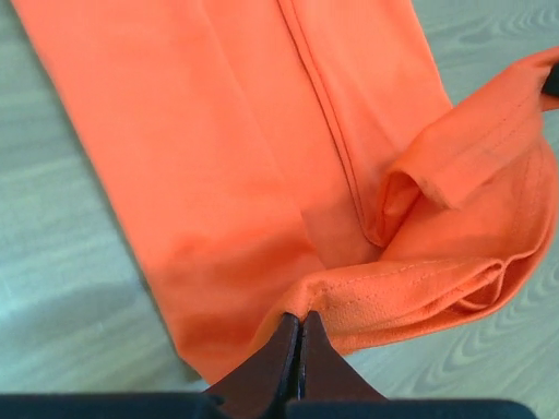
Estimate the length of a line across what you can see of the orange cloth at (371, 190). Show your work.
Actual span ≈ 21.0 cm
Endpoints: (106, 190), (558, 190)
Span in pixels = 558 − 106 = 452 px
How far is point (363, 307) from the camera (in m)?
0.164
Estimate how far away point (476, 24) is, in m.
0.349
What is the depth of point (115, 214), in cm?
19.8
